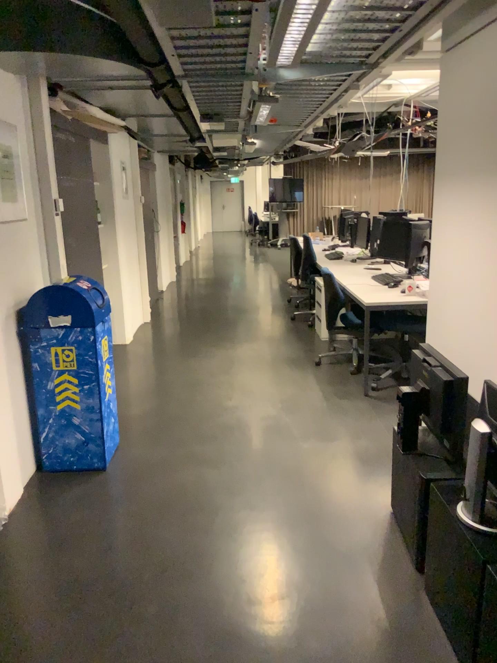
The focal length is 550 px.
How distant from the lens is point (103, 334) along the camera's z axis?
3217mm

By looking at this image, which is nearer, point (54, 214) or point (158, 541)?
point (158, 541)

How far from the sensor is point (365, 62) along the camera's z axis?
2688 millimetres

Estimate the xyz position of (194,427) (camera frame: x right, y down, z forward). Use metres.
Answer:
(-0.36, 0.69, 3.72)

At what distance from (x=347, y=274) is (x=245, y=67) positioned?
243 cm

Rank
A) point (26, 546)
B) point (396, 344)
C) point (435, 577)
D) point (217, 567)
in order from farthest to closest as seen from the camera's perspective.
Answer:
1. point (396, 344)
2. point (26, 546)
3. point (217, 567)
4. point (435, 577)

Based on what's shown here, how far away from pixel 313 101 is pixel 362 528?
2.83 m

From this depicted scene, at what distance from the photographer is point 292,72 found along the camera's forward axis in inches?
112

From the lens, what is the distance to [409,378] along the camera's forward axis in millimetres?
2465

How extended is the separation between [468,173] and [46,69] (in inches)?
83.5

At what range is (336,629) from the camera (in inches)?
78.3

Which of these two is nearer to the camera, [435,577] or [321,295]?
[435,577]

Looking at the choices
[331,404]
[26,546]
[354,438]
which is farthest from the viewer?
[331,404]

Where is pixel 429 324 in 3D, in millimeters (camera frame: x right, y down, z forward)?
(790, -2, 2395)

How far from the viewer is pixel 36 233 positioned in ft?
10.2

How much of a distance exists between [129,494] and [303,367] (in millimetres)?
2339

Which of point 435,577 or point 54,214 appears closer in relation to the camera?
point 435,577

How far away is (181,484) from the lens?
3.00 meters

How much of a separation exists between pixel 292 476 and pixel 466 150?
1866mm

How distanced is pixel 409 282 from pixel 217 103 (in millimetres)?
1966

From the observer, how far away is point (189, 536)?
8.32 ft

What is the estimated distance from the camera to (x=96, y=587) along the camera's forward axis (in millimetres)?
2213

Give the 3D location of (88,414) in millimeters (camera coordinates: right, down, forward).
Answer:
(-902, 510, 3127)
